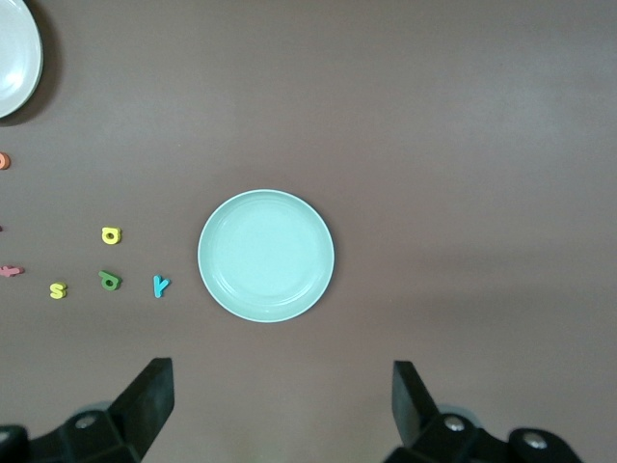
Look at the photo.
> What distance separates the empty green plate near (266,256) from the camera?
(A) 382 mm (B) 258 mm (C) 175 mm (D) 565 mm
(D) 565 mm
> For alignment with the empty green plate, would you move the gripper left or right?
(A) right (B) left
(B) left
